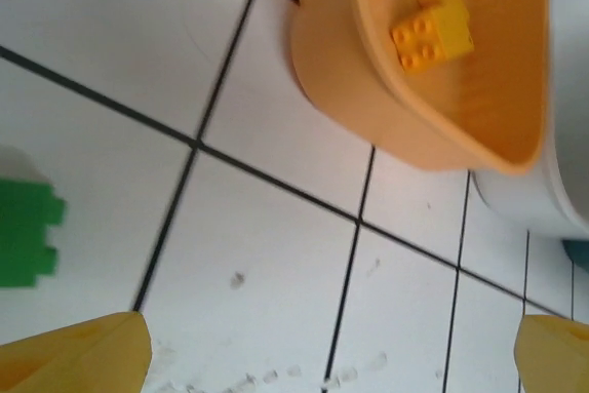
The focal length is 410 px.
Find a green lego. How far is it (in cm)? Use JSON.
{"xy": [26, 243], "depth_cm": 12.0}
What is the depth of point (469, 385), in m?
0.275
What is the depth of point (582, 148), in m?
0.384
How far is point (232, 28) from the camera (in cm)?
19.1
